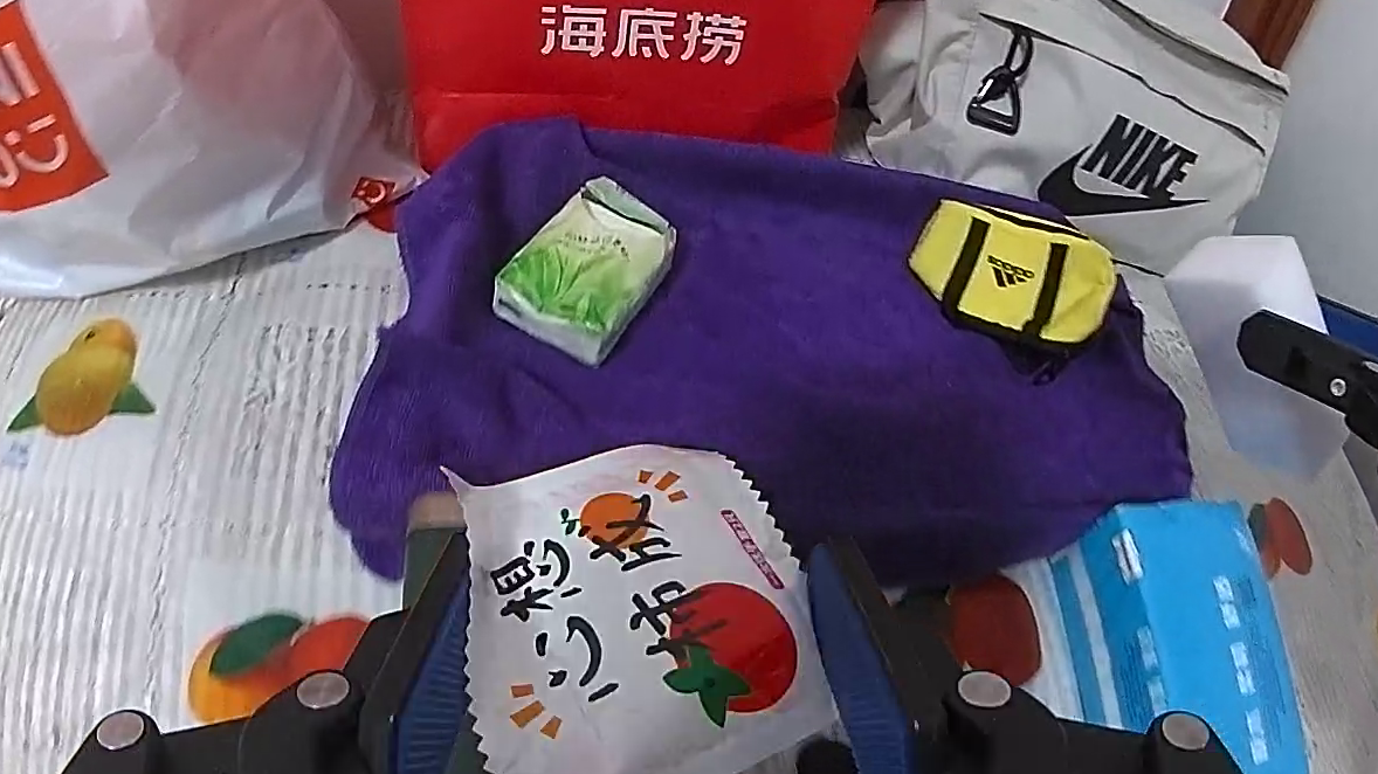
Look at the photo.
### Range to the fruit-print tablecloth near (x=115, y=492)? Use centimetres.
23.2 centimetres.

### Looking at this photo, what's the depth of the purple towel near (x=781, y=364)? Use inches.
12.4 inches.

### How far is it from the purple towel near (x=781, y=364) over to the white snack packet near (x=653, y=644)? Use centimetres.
22.4 centimetres.

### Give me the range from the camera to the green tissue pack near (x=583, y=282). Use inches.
11.5 inches.

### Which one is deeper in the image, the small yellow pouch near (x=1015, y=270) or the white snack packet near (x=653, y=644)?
The small yellow pouch.

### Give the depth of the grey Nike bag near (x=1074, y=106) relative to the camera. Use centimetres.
34.5 centimetres.

